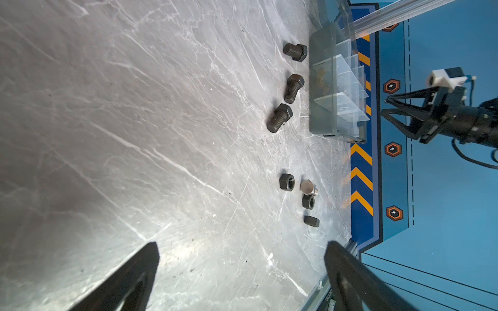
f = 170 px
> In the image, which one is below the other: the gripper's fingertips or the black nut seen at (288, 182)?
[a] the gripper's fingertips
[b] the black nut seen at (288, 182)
[a]
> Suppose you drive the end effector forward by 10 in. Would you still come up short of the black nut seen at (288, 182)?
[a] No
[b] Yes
[a]
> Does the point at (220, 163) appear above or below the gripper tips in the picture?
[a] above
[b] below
[a]
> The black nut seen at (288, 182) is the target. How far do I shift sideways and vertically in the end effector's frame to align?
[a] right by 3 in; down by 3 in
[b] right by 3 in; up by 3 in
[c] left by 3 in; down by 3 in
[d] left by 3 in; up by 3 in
[a]
